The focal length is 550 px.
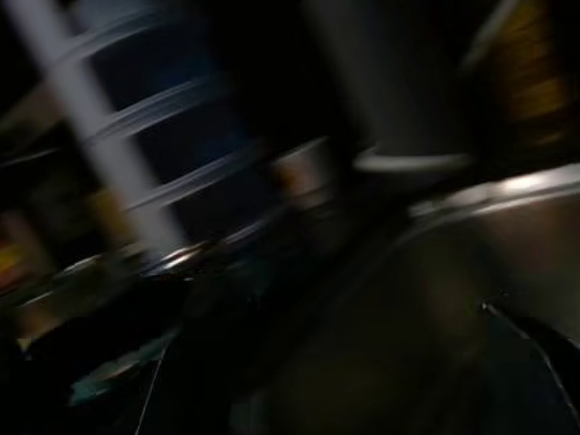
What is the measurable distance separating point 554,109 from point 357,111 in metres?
0.203

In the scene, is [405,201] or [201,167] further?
[201,167]

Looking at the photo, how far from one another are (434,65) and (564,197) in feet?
0.594

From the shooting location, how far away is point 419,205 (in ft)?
1.857

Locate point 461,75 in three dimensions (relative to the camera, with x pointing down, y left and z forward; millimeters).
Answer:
(-146, -177, 561)

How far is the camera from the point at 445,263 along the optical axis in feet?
1.794

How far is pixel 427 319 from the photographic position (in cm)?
52.8

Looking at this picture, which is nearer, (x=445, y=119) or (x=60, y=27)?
(x=445, y=119)

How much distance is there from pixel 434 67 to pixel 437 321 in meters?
0.255

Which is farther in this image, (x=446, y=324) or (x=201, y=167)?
(x=201, y=167)

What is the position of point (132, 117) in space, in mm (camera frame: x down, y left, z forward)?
(-123, 192, 686)

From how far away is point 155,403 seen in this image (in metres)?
0.085

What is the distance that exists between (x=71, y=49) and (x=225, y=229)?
29.3 cm

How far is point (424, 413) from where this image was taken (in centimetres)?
47.3

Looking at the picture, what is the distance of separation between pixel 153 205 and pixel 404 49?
0.353m

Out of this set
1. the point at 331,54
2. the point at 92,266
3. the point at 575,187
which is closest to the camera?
the point at 575,187

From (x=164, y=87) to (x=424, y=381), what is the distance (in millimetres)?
473

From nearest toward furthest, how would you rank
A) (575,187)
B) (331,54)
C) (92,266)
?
(575,187), (331,54), (92,266)

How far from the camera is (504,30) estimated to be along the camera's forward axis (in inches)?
21.00

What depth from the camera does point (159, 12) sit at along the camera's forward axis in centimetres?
72.4

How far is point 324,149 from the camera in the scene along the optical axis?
0.697m

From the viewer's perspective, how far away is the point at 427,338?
51.9cm

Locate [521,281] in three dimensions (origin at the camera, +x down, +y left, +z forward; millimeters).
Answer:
(63, -229, 529)
